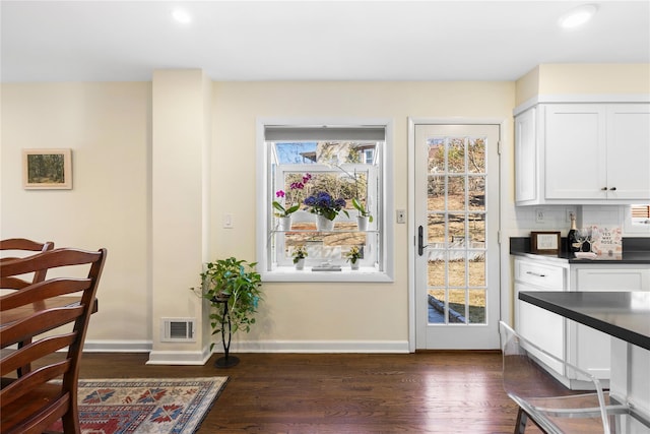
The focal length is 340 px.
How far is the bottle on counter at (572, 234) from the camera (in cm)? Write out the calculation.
Opposite edges: (573, 212), (572, 252)
Real size ~ 33.4 cm
Size in the image = sqrt((573 - 572)**2 + (252 - 212)**2) = 40 px
Depth = focal length * real size / size in the image = 340 * 33.4 / 40 = 283.9 cm
